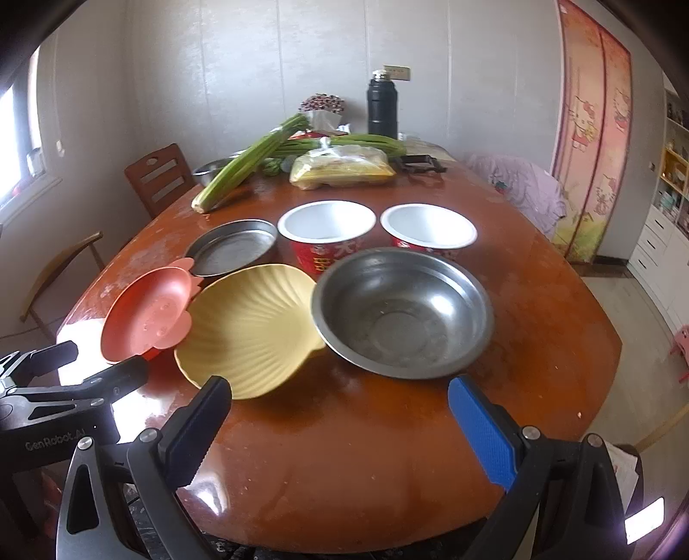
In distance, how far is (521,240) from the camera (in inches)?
13.92

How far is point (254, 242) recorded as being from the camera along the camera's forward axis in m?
0.359

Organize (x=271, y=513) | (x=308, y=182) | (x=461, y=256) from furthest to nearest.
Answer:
1. (x=308, y=182)
2. (x=461, y=256)
3. (x=271, y=513)

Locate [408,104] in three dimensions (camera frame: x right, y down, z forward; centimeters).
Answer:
(31.3, -93.2, 97.0)

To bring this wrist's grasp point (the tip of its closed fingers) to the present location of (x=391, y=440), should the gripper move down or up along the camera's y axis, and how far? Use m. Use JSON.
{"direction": "down", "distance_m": 0.059}

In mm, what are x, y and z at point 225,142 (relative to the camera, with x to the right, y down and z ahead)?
(-596, -809, 1076)

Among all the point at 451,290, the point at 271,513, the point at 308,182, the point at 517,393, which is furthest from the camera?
the point at 308,182

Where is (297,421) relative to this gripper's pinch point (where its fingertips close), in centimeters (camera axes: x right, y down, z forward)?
(-3.3, 5.0, 4.5)

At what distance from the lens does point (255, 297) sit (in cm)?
26.4

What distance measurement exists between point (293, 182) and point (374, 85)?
19.25 inches

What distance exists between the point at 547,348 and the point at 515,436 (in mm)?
204

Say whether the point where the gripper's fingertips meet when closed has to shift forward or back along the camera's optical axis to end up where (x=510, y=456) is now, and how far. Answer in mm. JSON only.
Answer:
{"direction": "back", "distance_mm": 72}

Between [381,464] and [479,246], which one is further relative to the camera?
[479,246]

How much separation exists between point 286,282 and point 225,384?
0.176 m

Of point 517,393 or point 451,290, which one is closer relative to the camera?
point 517,393

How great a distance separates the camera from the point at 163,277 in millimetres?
282

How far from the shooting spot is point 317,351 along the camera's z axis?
0.612ft

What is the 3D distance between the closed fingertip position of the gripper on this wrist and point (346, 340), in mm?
87

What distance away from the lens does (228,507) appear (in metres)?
0.123

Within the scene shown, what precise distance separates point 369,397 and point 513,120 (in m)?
1.571

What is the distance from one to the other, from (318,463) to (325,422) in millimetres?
31

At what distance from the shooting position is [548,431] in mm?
143

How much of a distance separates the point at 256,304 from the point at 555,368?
305 mm

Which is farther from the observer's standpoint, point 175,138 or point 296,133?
point 175,138

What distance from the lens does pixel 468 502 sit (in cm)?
11.9

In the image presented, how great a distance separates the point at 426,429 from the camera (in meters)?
0.164

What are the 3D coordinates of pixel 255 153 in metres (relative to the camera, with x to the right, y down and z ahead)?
(-0.199, -0.339, 0.517)
